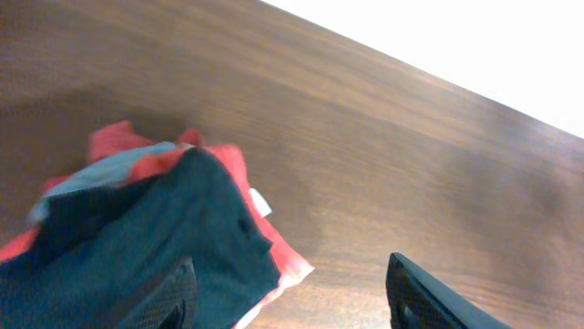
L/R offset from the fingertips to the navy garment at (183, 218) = Left 85 mm.
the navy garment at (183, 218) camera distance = 233 mm.
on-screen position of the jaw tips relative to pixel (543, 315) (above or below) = Above.
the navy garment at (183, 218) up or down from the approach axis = Down.
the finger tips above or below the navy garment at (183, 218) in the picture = Below.
